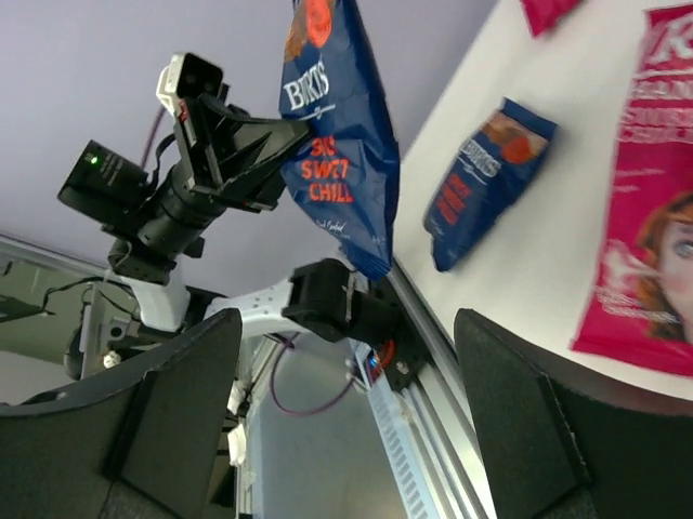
How much distance separates the camera from the surface at [600, 38]? -> Approximately 43.4 centimetres.
Need depth of the surface at [237, 28] from the camera. -> Approximately 64.0 centimetres.
How much greater is the camera distance to the surface at [48, 187] than to the surface at [341, 441]? -> Approximately 10.1 centimetres.
